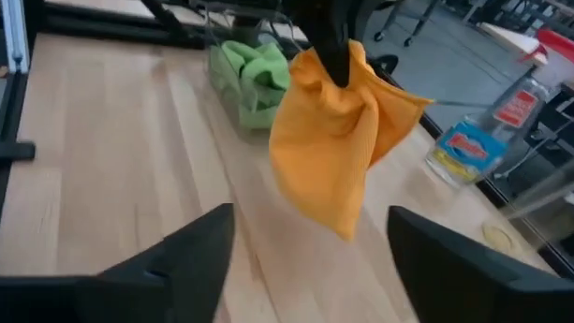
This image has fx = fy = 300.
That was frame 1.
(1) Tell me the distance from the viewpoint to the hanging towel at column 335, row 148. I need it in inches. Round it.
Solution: roughly 11 inches
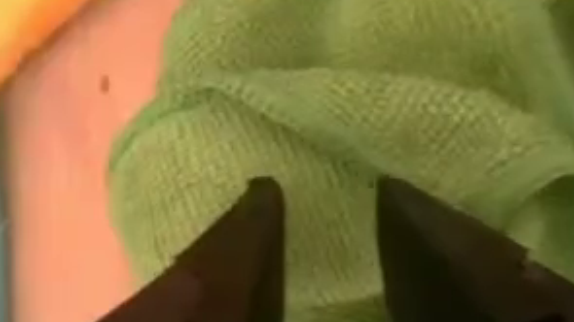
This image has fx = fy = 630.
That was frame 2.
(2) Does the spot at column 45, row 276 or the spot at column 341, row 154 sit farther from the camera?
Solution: the spot at column 45, row 276
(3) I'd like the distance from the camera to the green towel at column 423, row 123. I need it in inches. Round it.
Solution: roughly 4 inches
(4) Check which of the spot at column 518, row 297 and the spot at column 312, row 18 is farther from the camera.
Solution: the spot at column 312, row 18
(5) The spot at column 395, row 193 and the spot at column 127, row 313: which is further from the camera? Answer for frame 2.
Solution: the spot at column 395, row 193
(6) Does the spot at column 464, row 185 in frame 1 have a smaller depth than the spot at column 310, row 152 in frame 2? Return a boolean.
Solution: false
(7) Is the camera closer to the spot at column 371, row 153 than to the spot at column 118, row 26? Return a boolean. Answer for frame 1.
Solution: true
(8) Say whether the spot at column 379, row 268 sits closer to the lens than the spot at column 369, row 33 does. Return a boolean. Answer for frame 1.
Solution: true
